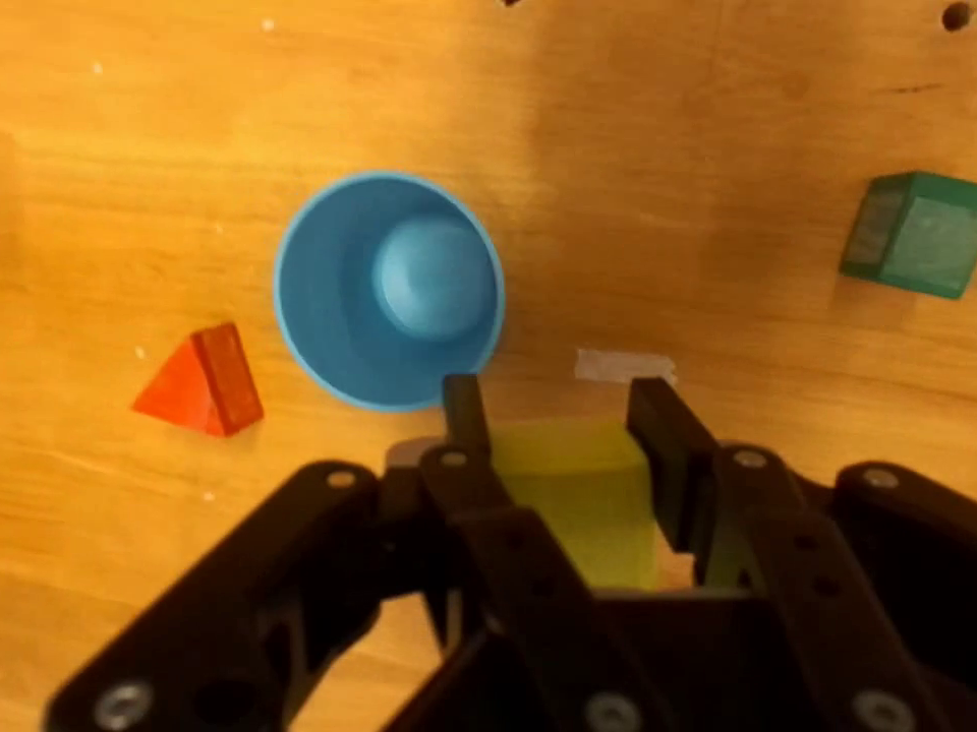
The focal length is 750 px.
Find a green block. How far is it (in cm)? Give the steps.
Pixel: (928, 211)
Edges: (906, 289), (934, 175)
Apparent span = √((934 - 906)² + (289 - 175)²) = 117 px
True span ≈ 3.8 cm
Distance = focal length × true span / apparent span = 750 × 3.8 / 117 = 24.4 cm
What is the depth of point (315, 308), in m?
0.250
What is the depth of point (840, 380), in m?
0.296
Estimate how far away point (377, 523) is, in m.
0.117
